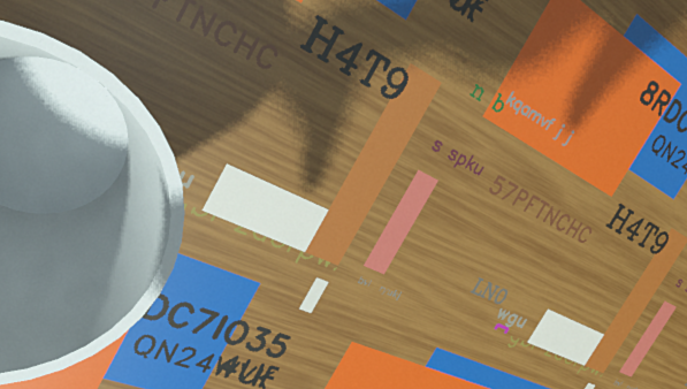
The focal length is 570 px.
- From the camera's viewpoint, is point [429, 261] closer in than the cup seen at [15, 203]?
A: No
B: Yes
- A
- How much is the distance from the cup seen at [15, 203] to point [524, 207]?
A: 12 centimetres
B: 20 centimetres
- B
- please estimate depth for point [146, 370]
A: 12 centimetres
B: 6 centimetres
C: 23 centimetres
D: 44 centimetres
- C
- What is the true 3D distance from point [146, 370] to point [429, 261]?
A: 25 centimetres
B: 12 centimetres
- B
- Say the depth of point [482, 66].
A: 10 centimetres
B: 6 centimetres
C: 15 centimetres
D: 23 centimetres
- D
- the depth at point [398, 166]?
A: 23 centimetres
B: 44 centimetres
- A
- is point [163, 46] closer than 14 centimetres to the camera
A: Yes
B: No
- B
